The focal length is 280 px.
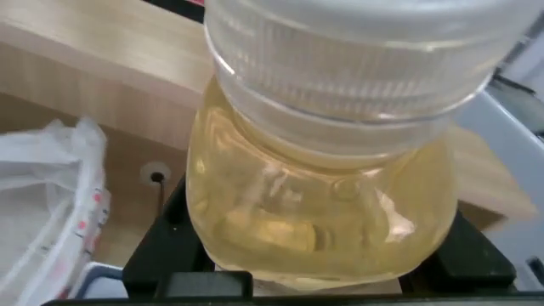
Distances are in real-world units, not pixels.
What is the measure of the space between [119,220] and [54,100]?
29.3 cm

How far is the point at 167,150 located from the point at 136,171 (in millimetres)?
82

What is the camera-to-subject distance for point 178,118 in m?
0.554

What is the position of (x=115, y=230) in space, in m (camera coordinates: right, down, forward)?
(-0.251, 0.126, 0.445)

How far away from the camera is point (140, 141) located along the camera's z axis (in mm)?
586

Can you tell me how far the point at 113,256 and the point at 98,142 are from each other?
0.572 ft

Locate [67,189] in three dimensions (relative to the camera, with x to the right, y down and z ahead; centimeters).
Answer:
(-30.7, 5.5, 41.6)

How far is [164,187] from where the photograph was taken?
532 millimetres

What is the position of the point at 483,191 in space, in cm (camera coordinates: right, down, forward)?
(40.5, 7.5, 52.5)

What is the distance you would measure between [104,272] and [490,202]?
0.649 metres

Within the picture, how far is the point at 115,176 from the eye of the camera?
51.1 centimetres

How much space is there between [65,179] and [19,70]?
0.891ft

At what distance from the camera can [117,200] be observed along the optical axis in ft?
1.579

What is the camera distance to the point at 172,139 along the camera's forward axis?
1.945 feet

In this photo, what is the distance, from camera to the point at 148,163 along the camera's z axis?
1.821 ft

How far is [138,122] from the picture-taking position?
57.0 centimetres

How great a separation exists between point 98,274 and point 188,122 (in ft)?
0.995

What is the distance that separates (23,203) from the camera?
409 mm
